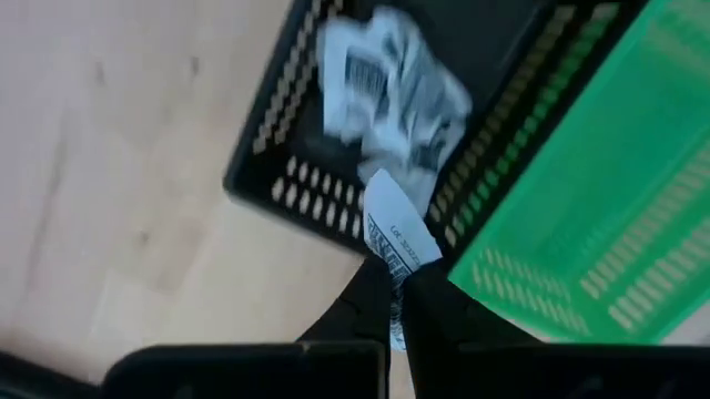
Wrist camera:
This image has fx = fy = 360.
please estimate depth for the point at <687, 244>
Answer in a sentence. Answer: From the lens, the point at <687, 244> is about 7.0 inches away.
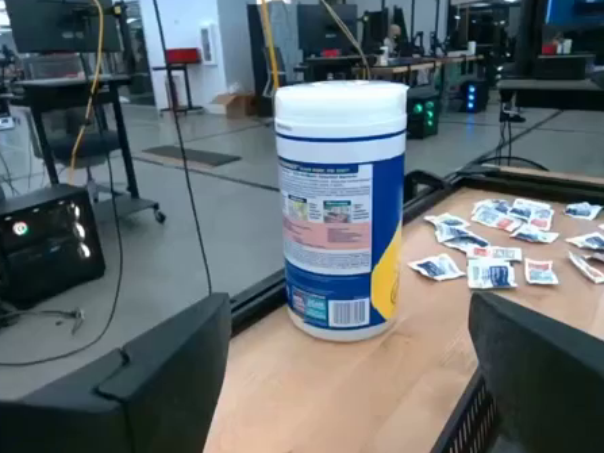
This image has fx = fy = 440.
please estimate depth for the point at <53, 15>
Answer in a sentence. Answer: From the lens, the point at <53, 15> is about 81.0 inches away.
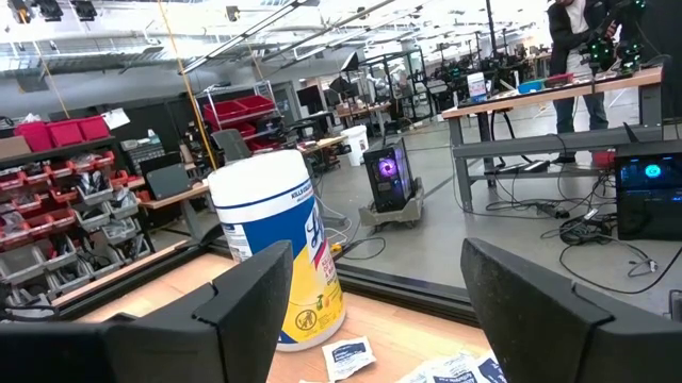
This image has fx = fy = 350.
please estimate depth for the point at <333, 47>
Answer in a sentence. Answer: From the lens, the point at <333, 47> is about 196.0 inches away.
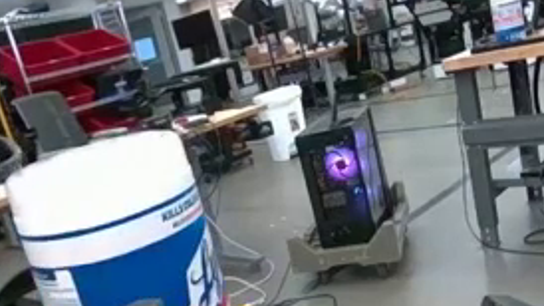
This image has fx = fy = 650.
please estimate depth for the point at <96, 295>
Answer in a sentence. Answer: From the lens, the point at <96, 295> is about 13.2 inches away.
